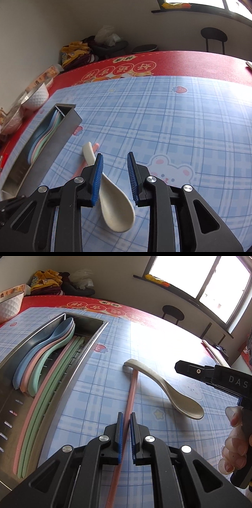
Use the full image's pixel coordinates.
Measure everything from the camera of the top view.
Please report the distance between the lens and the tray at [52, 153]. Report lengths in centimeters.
About 18.9cm from the camera.
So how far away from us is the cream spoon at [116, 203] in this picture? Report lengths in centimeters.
I'd say 11.3cm.
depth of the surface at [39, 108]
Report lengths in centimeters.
Looks like 41.1cm.
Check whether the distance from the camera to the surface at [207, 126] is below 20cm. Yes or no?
Yes.
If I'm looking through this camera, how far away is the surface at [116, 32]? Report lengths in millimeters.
The camera is 914mm from the surface at [116, 32].
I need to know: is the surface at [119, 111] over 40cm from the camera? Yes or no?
No.
